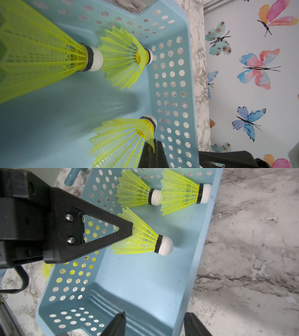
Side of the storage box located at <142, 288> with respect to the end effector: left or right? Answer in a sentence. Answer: Aligning the TCP with the storage box located at <142, 288> requires a shift to the left.
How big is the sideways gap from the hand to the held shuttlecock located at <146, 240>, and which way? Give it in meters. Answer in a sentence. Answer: Compared with the fingertips, the held shuttlecock located at <146, 240> sits off to the side by 0.008 meters left.
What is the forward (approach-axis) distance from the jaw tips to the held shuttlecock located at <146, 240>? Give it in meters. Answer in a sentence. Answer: The held shuttlecock located at <146, 240> lies ahead of the gripper tips, along the gripper axis, by 0.082 meters.
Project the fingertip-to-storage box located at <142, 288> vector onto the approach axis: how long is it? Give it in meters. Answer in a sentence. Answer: Along the gripper's pointing direction, the storage box located at <142, 288> lies ahead of the fingertips by 0.095 meters.
